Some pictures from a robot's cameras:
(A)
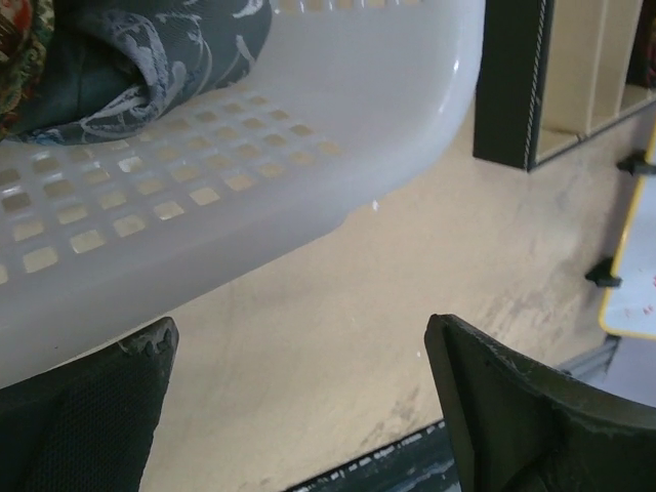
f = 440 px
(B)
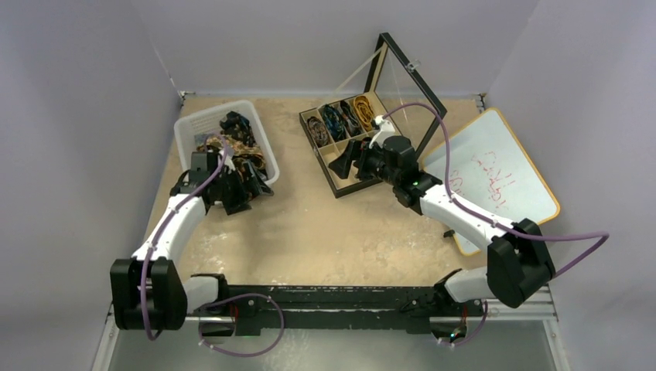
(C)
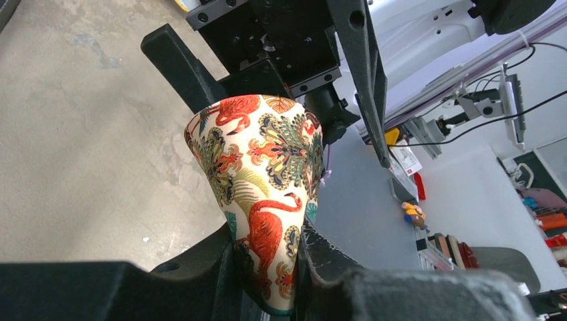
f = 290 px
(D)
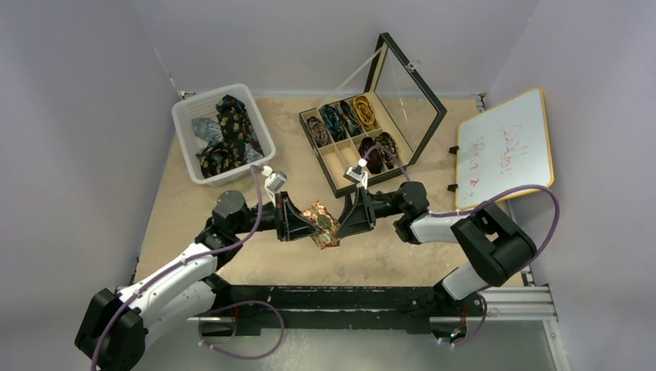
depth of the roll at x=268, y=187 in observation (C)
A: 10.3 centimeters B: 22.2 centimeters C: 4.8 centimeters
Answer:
A: 10.3 centimeters
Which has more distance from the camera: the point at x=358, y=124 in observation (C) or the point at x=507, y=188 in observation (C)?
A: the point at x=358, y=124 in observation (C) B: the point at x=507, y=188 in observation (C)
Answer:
B: the point at x=507, y=188 in observation (C)
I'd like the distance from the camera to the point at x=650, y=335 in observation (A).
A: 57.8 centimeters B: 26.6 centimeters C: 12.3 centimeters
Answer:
A: 57.8 centimeters
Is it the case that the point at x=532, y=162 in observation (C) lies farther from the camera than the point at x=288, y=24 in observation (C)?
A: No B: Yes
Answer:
B: Yes
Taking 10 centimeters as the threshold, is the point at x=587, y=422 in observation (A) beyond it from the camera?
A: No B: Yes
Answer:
A: No
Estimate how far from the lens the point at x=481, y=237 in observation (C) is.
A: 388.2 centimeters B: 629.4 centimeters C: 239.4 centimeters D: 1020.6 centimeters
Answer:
C: 239.4 centimeters
